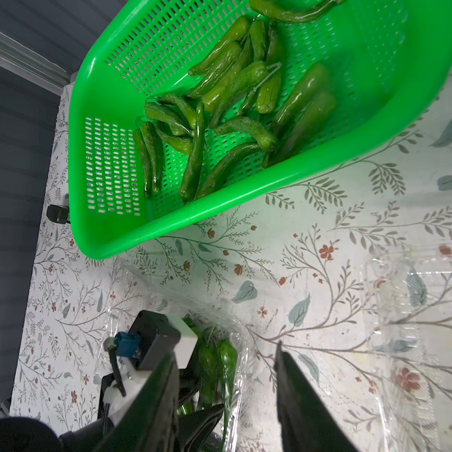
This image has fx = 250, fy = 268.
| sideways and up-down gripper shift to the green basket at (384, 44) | 120 mm to the right / 115 mm up. |
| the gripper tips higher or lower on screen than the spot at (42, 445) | Higher. |
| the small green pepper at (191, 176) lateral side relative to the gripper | Left. |
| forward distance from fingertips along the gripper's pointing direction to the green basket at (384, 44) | 172 mm. |
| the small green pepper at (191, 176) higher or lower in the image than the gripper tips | Higher. |
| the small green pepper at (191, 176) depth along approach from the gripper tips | 235 mm. |
